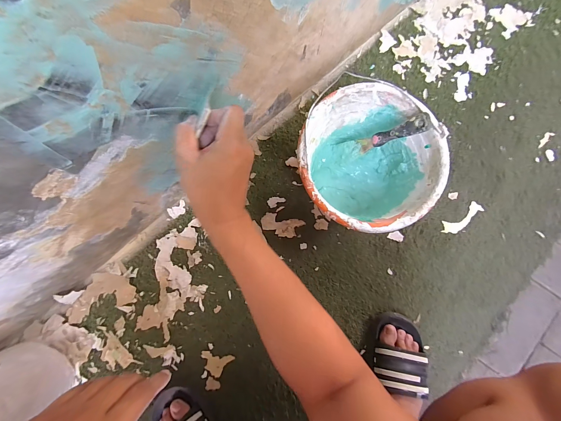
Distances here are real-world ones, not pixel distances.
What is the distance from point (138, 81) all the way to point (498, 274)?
740mm

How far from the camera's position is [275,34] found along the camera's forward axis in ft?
1.159

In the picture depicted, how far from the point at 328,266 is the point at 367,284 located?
0.299 ft

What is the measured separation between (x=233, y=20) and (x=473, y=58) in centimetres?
64.0

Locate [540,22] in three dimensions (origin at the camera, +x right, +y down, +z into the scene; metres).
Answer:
(0.662, -0.478, 0.656)

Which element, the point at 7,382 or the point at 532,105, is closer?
the point at 7,382

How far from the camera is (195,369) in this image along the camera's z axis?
53.2 centimetres

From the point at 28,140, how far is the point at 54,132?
2.0 cm

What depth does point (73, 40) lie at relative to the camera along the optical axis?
0.637 ft

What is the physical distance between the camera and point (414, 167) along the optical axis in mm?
484

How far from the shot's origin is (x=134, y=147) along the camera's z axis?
33.2cm

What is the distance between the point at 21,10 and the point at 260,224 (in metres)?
0.436

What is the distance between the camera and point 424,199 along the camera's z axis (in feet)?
1.383

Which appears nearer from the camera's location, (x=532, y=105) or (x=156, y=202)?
(x=156, y=202)

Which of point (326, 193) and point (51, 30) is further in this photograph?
point (326, 193)

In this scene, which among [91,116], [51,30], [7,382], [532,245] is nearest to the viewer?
[51,30]

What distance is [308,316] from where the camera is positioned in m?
0.280

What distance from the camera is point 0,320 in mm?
445

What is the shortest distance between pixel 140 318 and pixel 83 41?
0.511 m

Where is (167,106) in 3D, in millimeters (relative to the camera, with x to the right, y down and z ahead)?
(-139, -128, 318)

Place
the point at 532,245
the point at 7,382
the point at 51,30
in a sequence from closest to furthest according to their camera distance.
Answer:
the point at 51,30 < the point at 7,382 < the point at 532,245

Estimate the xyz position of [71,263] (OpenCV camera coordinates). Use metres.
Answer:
(-0.370, 0.093, 0.455)

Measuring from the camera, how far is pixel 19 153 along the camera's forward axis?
0.769ft
